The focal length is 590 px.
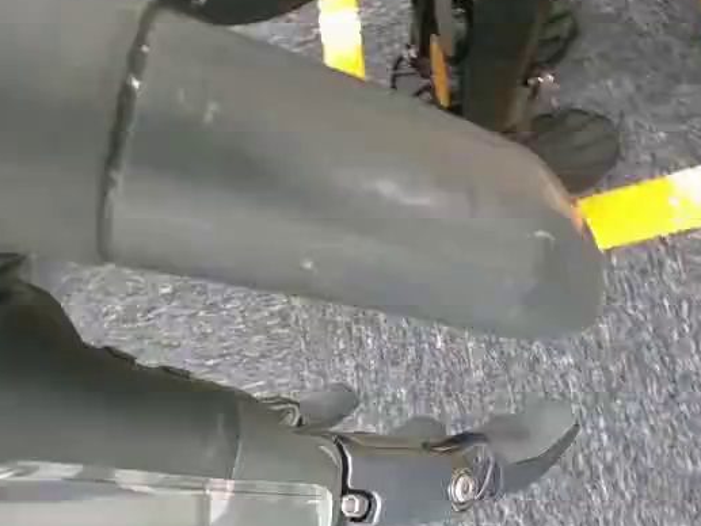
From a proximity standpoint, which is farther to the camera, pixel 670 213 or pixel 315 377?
pixel 315 377

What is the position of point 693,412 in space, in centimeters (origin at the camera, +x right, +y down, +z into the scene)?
(32.5, 14.3, 52.0)

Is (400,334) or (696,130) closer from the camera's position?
(696,130)

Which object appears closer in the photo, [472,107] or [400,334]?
[472,107]

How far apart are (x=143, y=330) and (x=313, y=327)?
1.043 feet

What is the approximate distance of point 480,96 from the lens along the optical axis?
435 millimetres

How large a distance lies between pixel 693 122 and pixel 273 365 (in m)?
0.579

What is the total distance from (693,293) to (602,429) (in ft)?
0.529

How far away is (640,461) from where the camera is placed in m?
0.537

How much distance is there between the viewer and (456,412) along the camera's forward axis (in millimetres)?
646

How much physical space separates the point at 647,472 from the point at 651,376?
0.092 metres

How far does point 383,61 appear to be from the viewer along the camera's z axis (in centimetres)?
78.7

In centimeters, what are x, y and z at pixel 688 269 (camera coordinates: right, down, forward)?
(33.2, 0.6, 54.1)

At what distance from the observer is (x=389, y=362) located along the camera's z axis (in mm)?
702

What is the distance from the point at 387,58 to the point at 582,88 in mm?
273

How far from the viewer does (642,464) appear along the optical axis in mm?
537

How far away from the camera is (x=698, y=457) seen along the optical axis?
20.15 inches

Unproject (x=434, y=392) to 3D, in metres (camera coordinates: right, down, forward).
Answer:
(0.097, 0.148, 0.664)

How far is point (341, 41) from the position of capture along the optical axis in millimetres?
829

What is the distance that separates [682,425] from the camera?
523mm

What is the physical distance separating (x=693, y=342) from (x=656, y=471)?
5.07 inches
